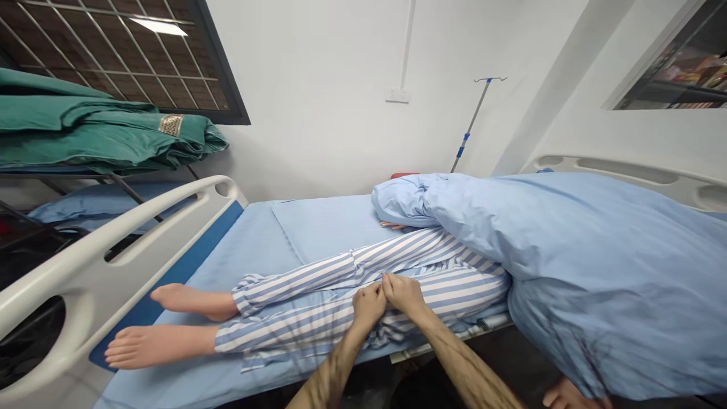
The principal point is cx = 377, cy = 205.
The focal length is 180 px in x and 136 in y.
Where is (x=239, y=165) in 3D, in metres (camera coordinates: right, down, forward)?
(-0.984, -0.379, 1.265)

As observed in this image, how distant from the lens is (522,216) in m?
0.421

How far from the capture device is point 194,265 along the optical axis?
0.576 meters

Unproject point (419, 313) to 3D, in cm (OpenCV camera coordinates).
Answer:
(8.3, 28.0, 34.8)

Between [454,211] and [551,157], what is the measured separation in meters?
1.443

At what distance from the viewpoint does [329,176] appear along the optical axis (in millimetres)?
1395

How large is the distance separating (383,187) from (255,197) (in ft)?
3.834

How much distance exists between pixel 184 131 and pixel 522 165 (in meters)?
2.221

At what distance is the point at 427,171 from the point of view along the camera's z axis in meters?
1.589

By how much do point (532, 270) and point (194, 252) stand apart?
3.152ft

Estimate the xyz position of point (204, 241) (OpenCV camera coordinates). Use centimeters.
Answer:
(-62.4, 17.4, 63.6)

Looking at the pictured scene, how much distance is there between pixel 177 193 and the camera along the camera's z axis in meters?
0.570

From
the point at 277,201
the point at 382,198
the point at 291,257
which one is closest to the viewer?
the point at 291,257

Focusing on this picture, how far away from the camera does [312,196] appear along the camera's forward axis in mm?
1441

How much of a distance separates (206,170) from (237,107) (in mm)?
588

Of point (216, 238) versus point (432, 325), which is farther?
point (216, 238)

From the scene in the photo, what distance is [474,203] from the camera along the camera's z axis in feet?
1.694

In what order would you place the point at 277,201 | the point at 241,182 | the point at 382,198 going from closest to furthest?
the point at 382,198, the point at 277,201, the point at 241,182

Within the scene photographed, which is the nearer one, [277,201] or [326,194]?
[277,201]

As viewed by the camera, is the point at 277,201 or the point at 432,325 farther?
the point at 277,201

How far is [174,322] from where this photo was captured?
0.445 m

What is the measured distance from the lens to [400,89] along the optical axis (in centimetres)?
117.7

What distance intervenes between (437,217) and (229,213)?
2.955 feet
